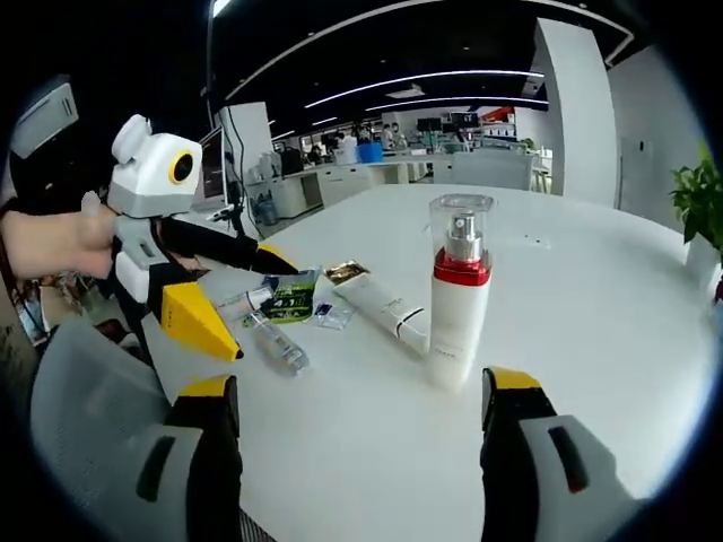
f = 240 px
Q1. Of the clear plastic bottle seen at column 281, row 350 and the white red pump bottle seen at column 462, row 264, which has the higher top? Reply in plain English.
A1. The white red pump bottle is taller.

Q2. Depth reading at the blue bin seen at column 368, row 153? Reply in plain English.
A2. I'd estimate 266.2 centimetres.

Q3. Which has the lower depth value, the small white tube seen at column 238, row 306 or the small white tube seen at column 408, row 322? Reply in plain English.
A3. The small white tube seen at column 408, row 322, by the look of it.

